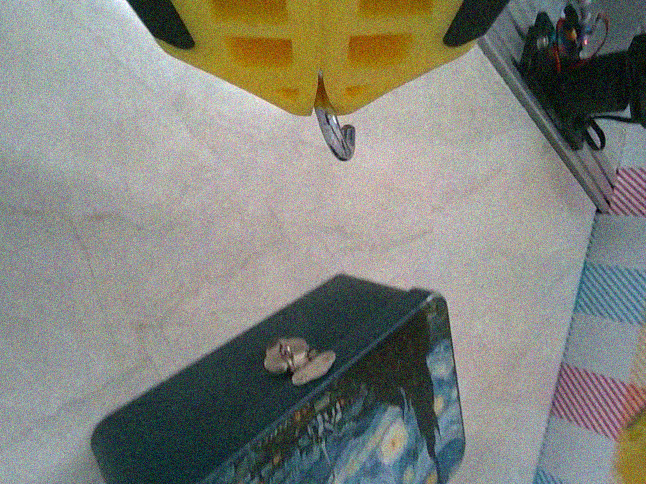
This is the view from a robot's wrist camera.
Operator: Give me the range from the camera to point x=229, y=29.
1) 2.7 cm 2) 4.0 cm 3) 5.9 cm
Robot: 3) 5.9 cm
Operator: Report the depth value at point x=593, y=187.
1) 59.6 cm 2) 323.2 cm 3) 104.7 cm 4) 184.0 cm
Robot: 1) 59.6 cm
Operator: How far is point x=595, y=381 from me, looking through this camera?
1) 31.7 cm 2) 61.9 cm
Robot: 2) 61.9 cm
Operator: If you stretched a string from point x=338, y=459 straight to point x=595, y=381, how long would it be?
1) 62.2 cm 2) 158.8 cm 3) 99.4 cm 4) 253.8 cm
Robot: 1) 62.2 cm
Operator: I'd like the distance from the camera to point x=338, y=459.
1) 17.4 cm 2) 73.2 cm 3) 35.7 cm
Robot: 1) 17.4 cm
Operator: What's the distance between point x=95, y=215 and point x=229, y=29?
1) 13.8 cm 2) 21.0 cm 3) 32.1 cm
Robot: 1) 13.8 cm
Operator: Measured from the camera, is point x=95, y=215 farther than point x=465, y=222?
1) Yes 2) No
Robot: 2) No
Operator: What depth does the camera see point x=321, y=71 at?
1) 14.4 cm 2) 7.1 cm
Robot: 2) 7.1 cm
